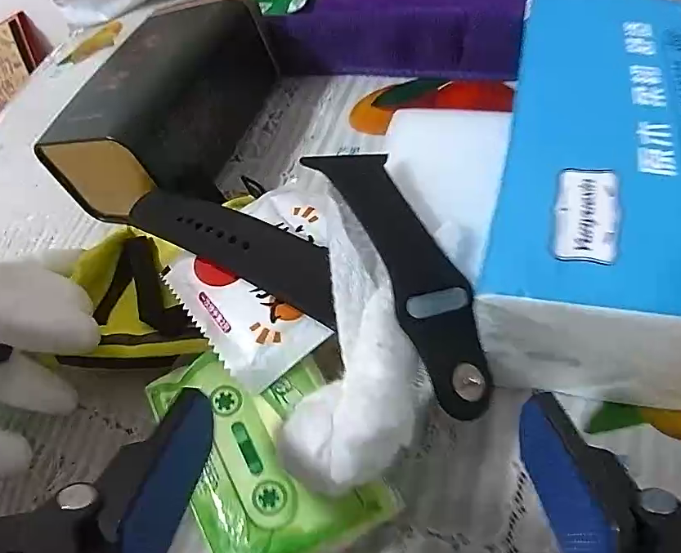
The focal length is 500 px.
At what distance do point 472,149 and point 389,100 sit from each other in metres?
0.09

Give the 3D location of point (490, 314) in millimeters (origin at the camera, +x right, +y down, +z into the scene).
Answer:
(36, 9, 117)

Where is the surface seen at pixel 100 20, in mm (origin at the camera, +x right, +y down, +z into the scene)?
(-276, -288, 471)

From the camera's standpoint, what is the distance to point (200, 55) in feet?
0.71

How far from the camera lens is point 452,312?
131 mm

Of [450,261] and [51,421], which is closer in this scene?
[450,261]

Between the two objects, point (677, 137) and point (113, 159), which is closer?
point (677, 137)

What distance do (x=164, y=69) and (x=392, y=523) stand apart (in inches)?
8.09

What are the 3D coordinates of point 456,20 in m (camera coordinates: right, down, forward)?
(0.055, -0.123, 0.214)

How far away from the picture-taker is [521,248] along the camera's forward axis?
113 millimetres

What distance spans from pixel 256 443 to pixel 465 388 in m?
0.06

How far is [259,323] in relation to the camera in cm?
15.0

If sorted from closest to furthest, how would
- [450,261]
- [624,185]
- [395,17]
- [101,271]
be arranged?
[624,185]
[450,261]
[101,271]
[395,17]

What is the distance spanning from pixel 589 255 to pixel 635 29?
0.332ft

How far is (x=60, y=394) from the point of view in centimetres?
18.1

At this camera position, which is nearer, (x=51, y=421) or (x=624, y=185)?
(x=624, y=185)

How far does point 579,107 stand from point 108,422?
0.20m

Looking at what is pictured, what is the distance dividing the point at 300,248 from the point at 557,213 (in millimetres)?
79

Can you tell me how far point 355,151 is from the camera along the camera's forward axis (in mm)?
232

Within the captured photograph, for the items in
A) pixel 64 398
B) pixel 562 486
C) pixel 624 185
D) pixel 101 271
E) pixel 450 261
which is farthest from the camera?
pixel 101 271

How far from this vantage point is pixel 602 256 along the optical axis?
104mm

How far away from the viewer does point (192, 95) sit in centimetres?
21.6

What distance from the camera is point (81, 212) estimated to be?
0.897ft
